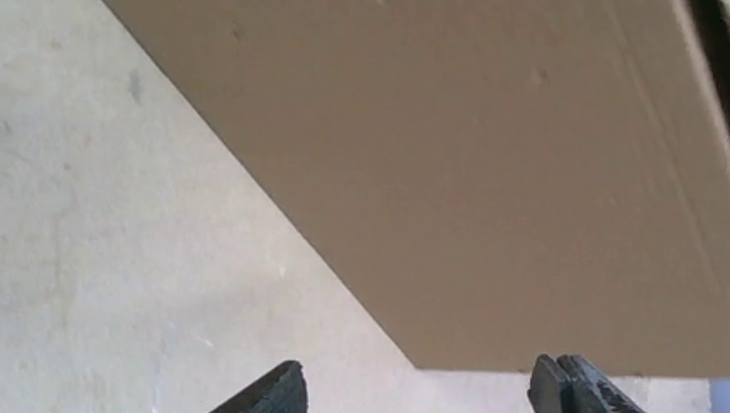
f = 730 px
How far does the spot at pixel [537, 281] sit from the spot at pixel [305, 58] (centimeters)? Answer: About 12.0 centimeters.
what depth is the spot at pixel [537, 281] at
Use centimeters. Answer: About 27.7 centimeters.
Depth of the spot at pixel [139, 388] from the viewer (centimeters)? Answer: About 26.0 centimeters.
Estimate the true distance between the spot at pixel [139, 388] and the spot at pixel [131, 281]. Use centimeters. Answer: About 3.7 centimeters.
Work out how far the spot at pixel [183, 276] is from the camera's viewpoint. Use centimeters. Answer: About 27.7 centimeters.
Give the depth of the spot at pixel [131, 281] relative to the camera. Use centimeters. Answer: About 26.2 centimeters.
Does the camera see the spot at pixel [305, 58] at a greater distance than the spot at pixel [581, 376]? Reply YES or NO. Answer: YES.
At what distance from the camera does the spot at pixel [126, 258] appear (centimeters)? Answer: About 26.2 centimeters.
